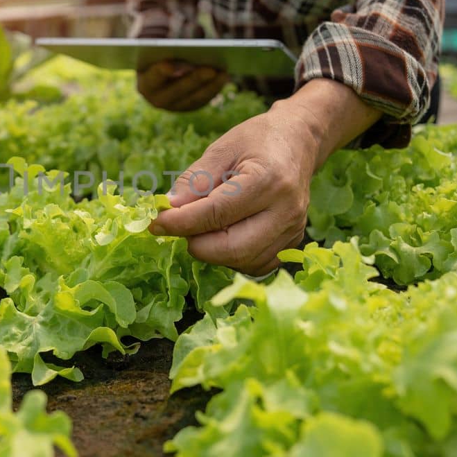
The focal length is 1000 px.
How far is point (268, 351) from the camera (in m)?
0.501
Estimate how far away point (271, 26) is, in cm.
107.1
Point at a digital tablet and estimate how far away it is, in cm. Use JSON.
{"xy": [182, 51], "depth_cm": 92.6}
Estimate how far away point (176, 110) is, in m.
1.095
